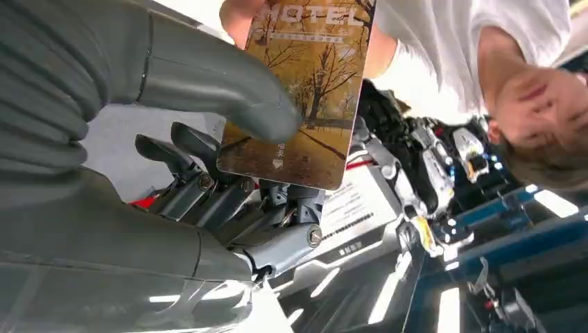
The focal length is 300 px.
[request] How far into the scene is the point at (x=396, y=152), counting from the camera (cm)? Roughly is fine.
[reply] 189
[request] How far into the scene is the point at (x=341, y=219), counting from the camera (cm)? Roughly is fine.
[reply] 653
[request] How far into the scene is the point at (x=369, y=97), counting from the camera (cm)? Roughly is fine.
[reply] 200
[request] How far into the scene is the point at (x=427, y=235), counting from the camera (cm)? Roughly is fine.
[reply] 188
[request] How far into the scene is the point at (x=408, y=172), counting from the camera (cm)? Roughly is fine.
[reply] 185
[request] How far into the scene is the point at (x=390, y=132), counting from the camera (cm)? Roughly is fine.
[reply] 194
